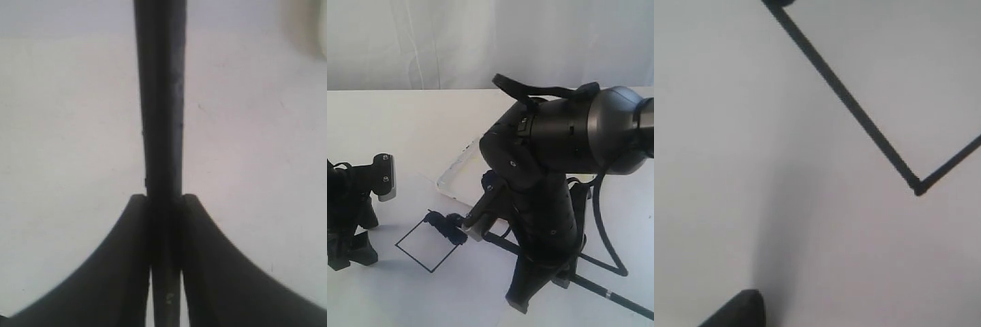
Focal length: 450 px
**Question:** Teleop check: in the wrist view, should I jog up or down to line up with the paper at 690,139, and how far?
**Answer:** up by 4 cm

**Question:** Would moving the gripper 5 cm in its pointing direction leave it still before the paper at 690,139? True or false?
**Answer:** false

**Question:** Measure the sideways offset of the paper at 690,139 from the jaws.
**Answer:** left by 5 cm

